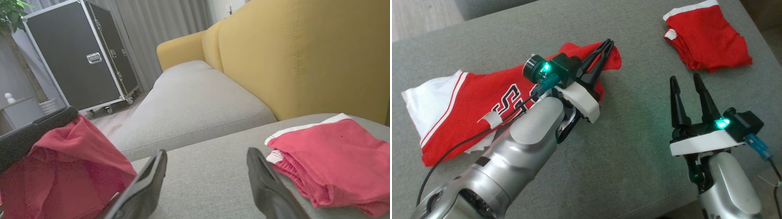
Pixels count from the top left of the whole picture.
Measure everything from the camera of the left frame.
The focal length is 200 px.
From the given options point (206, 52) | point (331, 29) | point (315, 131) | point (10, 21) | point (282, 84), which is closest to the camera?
point (315, 131)

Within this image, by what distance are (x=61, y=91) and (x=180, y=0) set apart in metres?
2.18

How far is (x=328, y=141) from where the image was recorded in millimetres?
240

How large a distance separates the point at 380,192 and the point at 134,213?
0.691ft

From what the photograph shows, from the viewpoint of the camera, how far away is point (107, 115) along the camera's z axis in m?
2.62

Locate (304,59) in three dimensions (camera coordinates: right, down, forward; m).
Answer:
(0.274, -0.125, 0.505)

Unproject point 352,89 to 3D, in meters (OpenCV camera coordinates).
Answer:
(0.423, -0.056, 0.517)

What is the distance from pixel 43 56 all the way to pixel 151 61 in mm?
1524

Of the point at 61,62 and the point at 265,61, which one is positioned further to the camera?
the point at 61,62

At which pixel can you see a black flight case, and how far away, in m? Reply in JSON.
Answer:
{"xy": [76, 55], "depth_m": 2.412}

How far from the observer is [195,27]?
11.250 feet

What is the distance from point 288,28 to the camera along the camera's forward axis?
0.51 metres

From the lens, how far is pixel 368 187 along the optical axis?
16.3cm

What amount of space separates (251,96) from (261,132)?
0.35 m

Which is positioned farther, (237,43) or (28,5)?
(28,5)

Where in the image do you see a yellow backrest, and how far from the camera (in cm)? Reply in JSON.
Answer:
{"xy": [308, 47], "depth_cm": 49.2}

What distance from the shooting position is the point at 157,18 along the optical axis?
337.4 cm

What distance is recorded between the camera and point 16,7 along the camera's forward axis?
2.68 m

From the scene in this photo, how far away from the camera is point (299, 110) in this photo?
55.3cm
